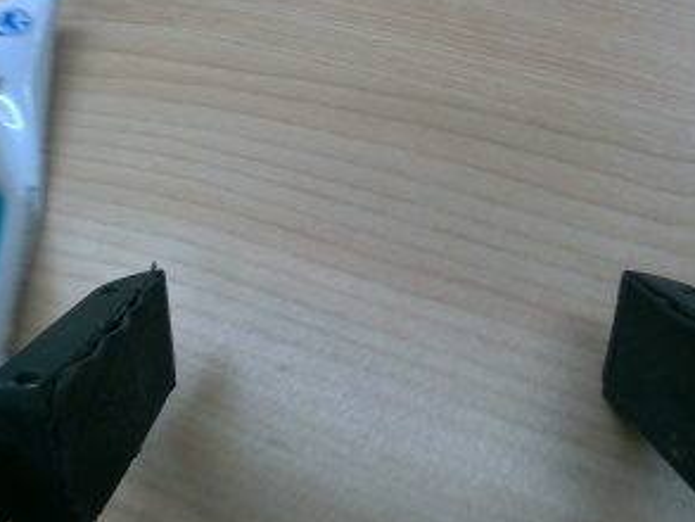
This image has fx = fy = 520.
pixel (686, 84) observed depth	0.138 m.
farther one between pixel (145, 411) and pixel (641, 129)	Pixel (641, 129).
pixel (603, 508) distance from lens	0.093 m.
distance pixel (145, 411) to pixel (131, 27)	0.132 m.
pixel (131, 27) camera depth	0.161 m.
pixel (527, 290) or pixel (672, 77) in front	Pixel (527, 290).
